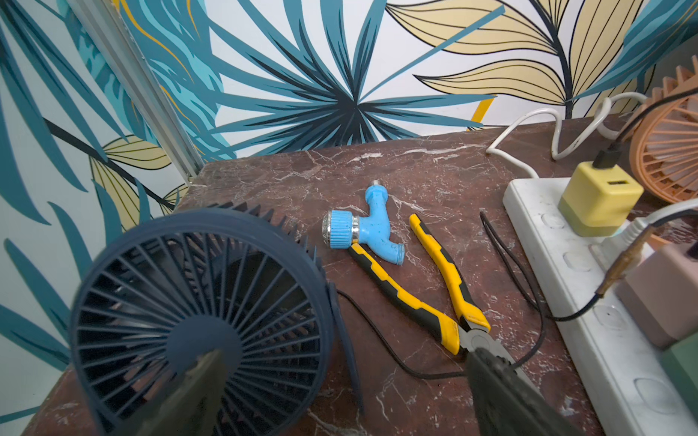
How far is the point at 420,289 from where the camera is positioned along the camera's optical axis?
23.6 cm

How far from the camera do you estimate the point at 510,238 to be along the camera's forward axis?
0.263m

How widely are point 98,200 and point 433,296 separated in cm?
41.9

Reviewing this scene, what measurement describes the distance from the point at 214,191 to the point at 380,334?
1.037 feet

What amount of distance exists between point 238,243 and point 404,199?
0.235 meters

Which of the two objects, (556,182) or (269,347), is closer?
(269,347)

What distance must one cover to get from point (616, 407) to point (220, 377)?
215mm

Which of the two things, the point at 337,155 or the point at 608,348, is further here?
the point at 337,155

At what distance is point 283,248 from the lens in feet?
0.412

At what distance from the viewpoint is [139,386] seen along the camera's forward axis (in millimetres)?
134

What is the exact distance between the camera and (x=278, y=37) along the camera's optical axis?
353mm

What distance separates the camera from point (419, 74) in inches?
15.17

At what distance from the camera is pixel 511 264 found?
244 millimetres

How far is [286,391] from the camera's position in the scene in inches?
5.54

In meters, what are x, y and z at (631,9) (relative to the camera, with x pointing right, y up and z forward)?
(0.375, 0.260, 0.340)

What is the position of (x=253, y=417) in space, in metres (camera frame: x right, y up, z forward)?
(-0.055, -0.107, 0.144)

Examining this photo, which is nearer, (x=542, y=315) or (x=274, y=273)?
(x=274, y=273)
